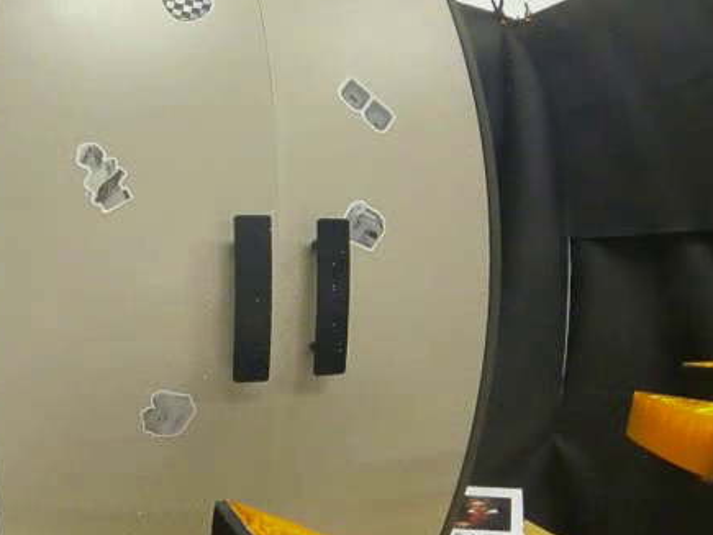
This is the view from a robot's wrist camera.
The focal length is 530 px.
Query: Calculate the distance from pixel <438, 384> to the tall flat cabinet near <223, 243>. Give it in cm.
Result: 27.6
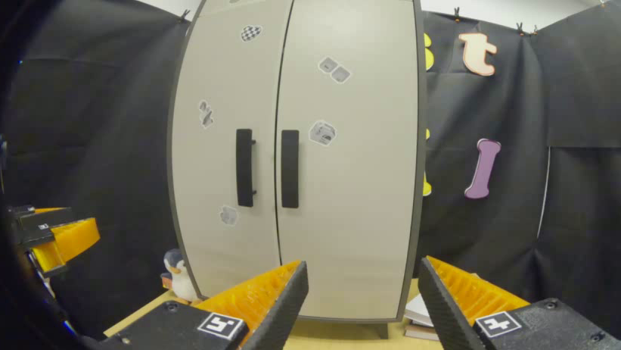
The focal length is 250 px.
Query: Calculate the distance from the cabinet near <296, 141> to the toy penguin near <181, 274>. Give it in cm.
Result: 60.6
